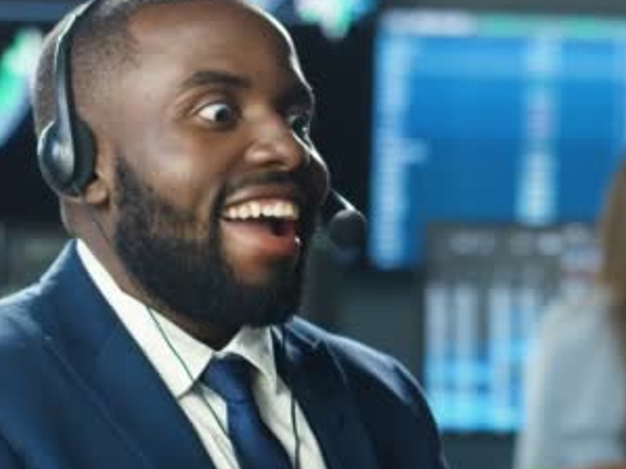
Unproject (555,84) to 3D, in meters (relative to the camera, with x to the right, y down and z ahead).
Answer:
(0.56, -0.35, 4.11)

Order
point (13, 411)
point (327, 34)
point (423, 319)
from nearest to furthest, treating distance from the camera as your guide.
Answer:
point (13, 411)
point (423, 319)
point (327, 34)

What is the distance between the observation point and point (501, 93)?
162 inches

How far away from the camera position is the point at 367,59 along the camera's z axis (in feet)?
13.3

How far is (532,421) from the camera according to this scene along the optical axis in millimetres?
2941

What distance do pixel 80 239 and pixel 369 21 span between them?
2.86 metres

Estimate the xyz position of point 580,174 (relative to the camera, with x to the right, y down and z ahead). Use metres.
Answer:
(0.63, -0.14, 4.15)

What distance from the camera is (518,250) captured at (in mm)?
3400

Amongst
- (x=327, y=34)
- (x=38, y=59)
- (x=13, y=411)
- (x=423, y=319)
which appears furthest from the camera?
(x=327, y=34)

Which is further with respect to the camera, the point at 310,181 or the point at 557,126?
the point at 557,126

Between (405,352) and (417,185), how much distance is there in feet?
1.34

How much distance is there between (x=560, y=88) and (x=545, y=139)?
122mm

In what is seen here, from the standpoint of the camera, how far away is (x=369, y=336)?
167 inches

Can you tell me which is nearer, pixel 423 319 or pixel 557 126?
pixel 423 319

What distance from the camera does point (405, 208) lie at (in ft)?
13.6

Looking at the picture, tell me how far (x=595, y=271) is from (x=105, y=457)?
206 centimetres

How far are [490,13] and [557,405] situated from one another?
4.83 ft

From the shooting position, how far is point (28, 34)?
4.09m

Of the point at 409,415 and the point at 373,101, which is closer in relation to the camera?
the point at 409,415

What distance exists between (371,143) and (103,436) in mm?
2976

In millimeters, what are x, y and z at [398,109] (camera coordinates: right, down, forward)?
(198, -287, 4095)

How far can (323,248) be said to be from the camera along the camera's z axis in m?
2.48

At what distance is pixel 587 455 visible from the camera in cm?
291
